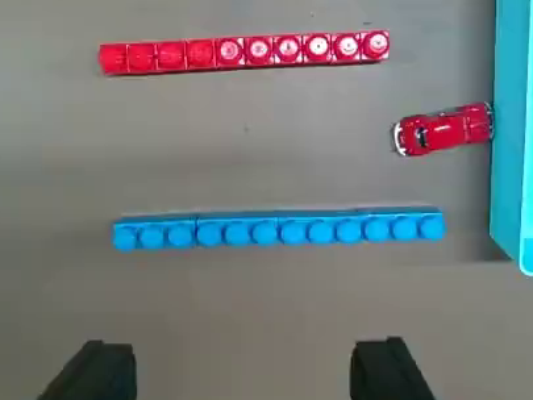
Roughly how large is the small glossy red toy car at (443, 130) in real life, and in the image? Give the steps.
Physical size ≈ 11.1 cm
Opposite edges: (392, 140), (491, 121)
Size in the image = √((491 - 392)² + (140 - 121)²) = 101 px
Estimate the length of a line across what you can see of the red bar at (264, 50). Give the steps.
Physical size ≈ 30.3 cm
Opposite edges: (99, 59), (388, 45)
Size in the image = √((388 - 99)² + (59 - 45)²) = 289 px
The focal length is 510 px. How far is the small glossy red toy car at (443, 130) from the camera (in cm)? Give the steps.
Distance = focal length · physical size / size in the image = 510 · 11.1 / 101 = 56.0 cm
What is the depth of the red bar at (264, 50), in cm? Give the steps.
Distance = focal length · physical size / size in the image = 510 · 30.3 / 289 = 53.5 cm
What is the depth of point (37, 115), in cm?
59.5
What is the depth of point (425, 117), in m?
0.58
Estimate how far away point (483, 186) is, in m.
0.61
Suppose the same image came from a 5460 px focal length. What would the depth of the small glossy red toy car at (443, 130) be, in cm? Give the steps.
Distance = focal length · physical size / size in the image = 5460 · 11.1 / 101 = 600.1 cm
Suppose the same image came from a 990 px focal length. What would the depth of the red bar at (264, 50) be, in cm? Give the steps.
Distance = focal length · physical size / size in the image = 990 · 30.3 / 289 = 103.8 cm
